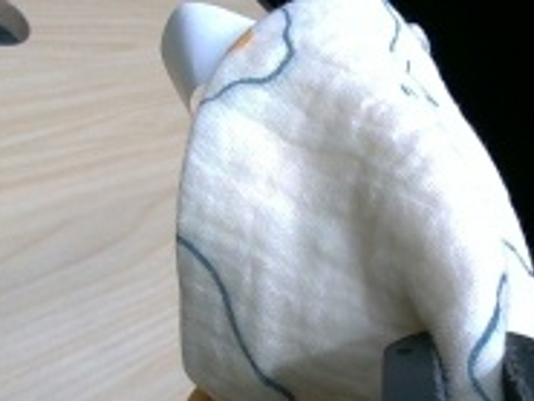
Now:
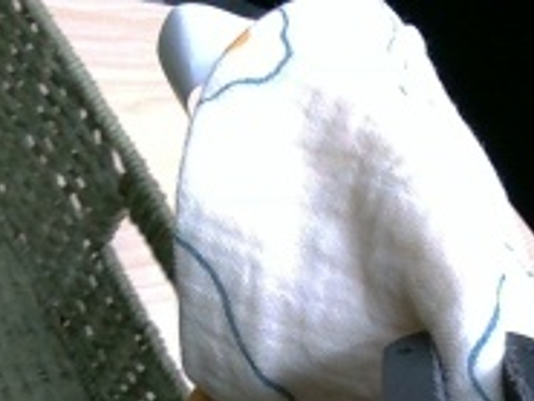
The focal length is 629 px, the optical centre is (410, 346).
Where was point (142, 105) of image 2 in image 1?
out of view
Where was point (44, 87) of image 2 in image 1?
out of view
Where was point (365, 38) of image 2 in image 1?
moved
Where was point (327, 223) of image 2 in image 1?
moved
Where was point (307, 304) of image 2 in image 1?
moved
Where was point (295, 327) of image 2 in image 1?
moved
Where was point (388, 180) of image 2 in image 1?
moved
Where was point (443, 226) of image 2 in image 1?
moved
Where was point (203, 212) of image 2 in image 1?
moved
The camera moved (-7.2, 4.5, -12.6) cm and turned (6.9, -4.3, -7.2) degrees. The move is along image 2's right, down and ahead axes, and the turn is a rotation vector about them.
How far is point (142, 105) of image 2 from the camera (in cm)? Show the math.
In image 1: out of view, so can't triangulate
Estimated depth ≈ 41.5 cm
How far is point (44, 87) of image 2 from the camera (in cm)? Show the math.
In image 1: out of view, so can't triangulate
Estimated depth ≈ 24.9 cm
